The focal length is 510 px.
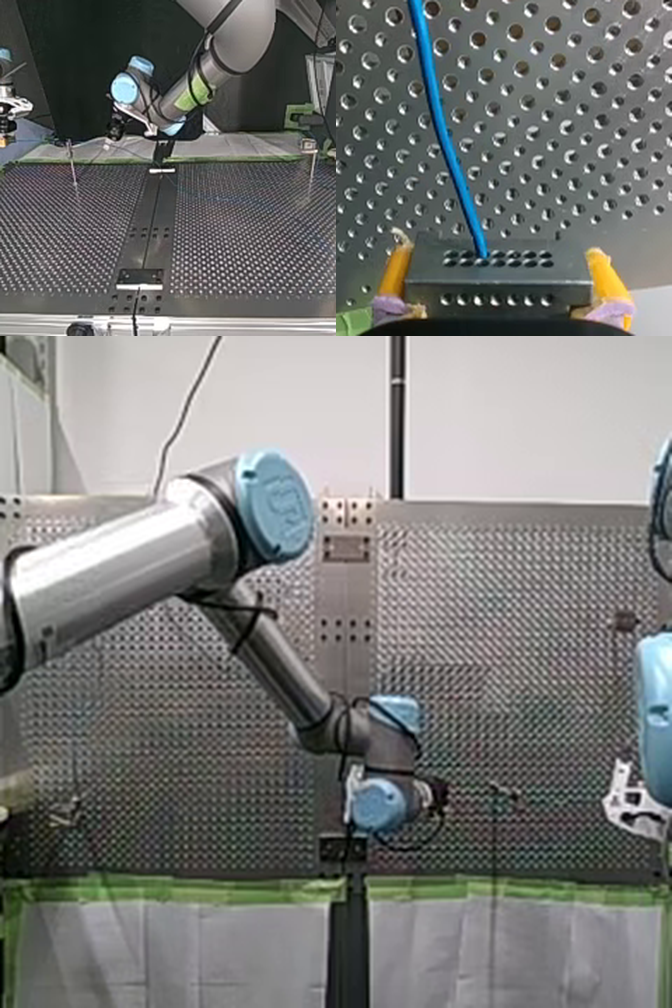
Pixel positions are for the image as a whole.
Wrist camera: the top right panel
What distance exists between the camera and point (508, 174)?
0.317 meters

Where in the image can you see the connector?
(496,268)

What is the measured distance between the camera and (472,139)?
30.6 centimetres

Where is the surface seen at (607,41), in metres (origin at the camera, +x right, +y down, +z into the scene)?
(0.055, -0.066, 0.277)

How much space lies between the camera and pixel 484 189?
323mm

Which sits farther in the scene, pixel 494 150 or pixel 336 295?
pixel 336 295

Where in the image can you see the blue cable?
[439, 122]

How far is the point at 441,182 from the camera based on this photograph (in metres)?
0.322

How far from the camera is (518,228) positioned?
0.339 metres

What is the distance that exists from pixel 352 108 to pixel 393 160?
0.039 m

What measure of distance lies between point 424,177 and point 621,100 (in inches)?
4.96

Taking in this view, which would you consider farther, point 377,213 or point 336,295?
point 336,295

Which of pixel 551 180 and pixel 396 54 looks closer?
pixel 396 54

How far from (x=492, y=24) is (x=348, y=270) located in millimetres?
197

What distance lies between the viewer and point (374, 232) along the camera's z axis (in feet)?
1.115

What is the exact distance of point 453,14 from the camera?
26.9cm

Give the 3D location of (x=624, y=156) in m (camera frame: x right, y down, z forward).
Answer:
(0.072, -0.007, 0.312)

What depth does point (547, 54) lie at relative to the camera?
0.918 ft

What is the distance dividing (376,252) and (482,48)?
160mm
